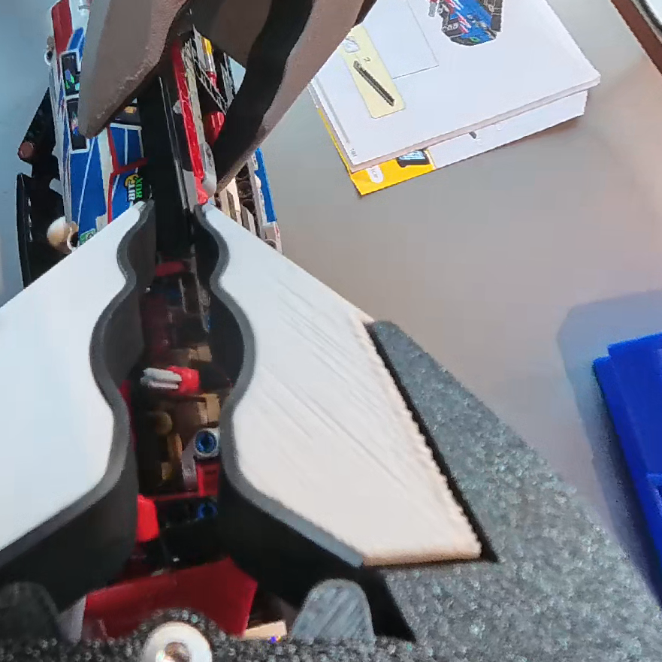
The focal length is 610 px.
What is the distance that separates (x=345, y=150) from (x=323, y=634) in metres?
0.29

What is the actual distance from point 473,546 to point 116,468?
0.132 feet

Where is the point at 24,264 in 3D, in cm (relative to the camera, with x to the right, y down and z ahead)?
(-10.2, -2.2, 18.3)

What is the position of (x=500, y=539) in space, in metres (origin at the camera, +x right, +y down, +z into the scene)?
(0.017, 0.022, 0.075)

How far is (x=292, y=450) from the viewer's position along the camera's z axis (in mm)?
79

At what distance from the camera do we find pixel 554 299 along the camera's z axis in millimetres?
371

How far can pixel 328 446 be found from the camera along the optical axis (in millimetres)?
80

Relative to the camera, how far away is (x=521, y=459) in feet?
0.28

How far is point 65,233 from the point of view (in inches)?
6.54

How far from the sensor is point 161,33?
0.441 feet

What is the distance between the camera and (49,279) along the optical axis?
98 mm

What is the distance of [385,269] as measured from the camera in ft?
1.05

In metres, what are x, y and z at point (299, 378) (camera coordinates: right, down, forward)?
(-0.006, 0.006, 0.089)

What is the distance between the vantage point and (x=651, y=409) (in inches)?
13.06
